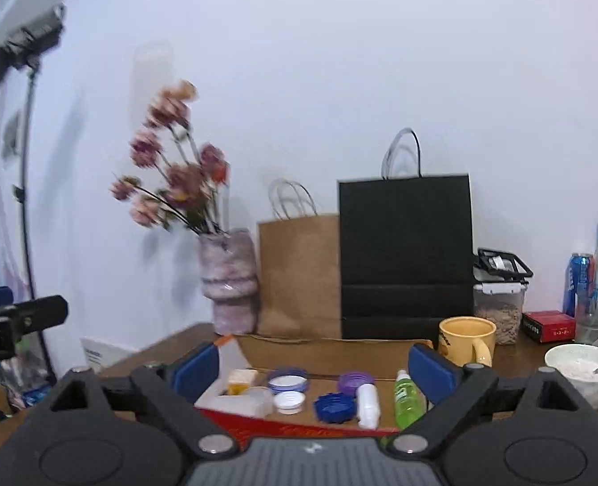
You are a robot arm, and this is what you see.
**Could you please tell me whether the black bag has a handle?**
Yes, it does.

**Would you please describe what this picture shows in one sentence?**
A black gripper faces a table holding an open box of small containers and bottles, with a vase of pink flowers, brown and black paper bags, a yellow mug and a white bowl around it.

**Depth estimate for the yellow mug at x=466, y=339, please. Round it.**
about 42 cm

**How far is the vase at x=230, y=281 from me, looking through this camera? Round it.**
about 72 cm

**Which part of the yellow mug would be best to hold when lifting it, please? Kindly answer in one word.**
Handle

